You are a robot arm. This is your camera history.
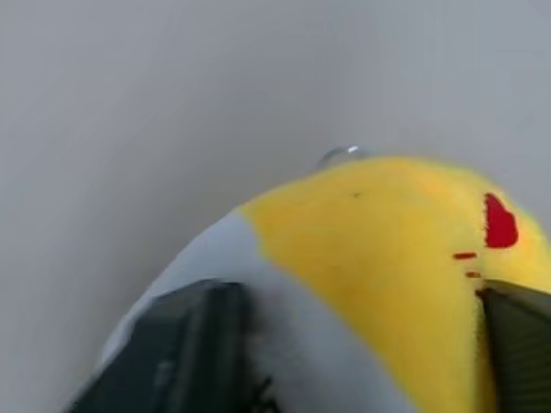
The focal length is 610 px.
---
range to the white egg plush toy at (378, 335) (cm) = 8
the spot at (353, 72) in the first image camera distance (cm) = 15
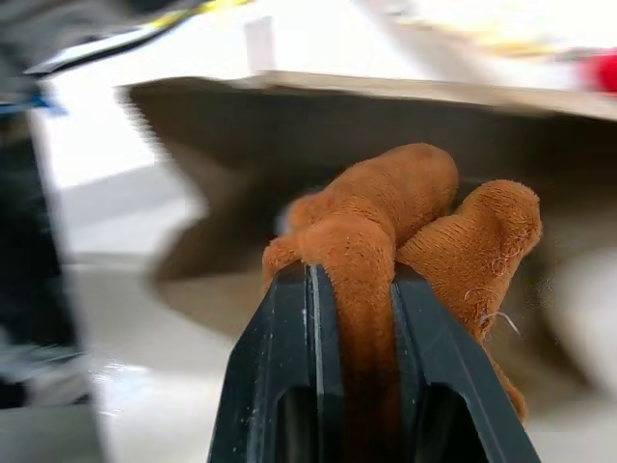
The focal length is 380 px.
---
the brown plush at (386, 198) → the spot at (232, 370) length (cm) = 6
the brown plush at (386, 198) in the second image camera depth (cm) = 10
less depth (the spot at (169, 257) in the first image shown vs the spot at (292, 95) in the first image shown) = spot at (169, 257) in the first image shown
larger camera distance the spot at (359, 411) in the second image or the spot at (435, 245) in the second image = spot at (435, 245) in the second image
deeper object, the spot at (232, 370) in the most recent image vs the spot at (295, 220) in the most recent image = spot at (295, 220) in the most recent image
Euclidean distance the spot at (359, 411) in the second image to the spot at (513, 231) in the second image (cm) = 6
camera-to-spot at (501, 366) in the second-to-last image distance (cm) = 9
